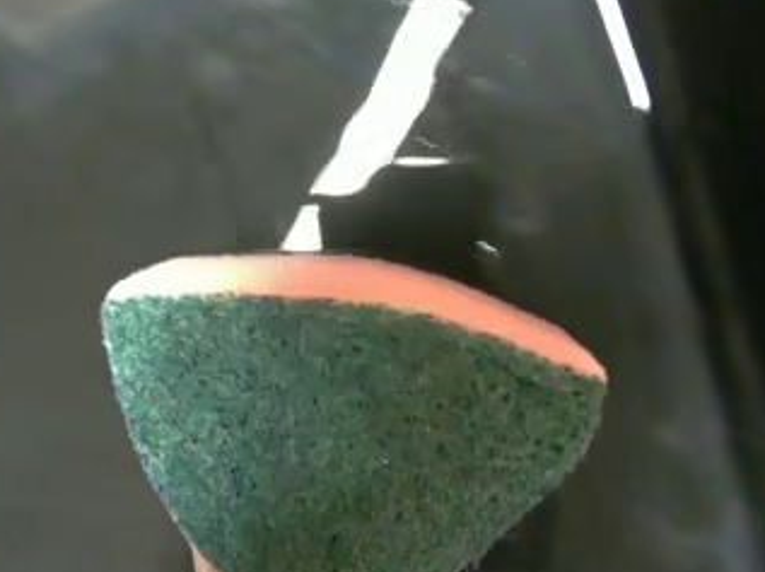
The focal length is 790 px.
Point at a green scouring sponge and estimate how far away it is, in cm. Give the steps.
Position in the image: (358, 406)
Opposite edges: (236, 257), (477, 556)
Span in the image = sqrt((477 - 236)^2 + (556 - 257)^2) = 384 px
Actual span ≈ 4.4 cm
Distance = focal length * actual span / span in the image = 790 * 4.4 / 384 = 9.1 cm
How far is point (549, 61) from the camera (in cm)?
12.0
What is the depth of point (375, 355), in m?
0.083
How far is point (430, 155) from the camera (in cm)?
12.5
